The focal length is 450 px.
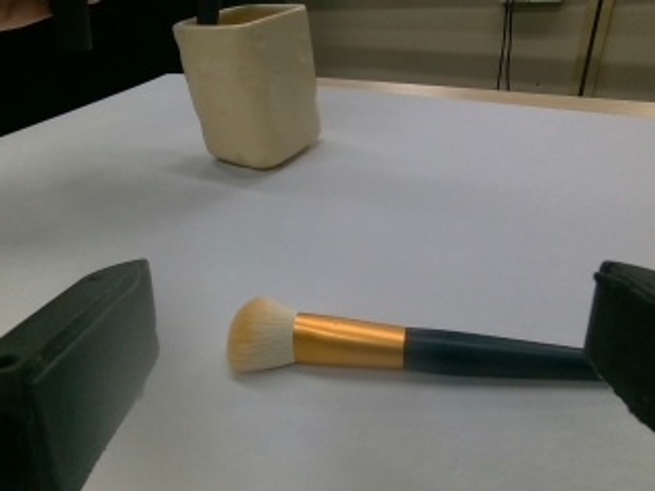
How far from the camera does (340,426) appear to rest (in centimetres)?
16.7

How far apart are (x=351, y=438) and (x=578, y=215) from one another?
0.622ft

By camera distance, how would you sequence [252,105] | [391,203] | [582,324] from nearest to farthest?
[582,324], [391,203], [252,105]

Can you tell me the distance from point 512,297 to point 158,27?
1031 mm

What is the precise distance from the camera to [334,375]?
18.7 cm

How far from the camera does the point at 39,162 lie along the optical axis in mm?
431

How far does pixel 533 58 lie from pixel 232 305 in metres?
1.430

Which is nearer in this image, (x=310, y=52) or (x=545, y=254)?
(x=545, y=254)

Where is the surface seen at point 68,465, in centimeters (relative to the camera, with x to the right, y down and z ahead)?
(-3.6, 3.0, 6.1)

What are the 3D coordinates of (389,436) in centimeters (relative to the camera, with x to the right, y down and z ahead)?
(2.3, 7.0, 16.2)

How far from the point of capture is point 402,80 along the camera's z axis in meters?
1.582

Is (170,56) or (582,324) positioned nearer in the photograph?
(582,324)

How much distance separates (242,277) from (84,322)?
183 mm

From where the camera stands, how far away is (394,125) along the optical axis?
403mm

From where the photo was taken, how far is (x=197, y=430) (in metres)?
0.173

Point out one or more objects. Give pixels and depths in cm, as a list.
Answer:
- cup (254, 84): 31.1 cm

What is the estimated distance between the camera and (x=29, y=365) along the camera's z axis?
0.055m

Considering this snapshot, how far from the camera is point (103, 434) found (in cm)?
7.0
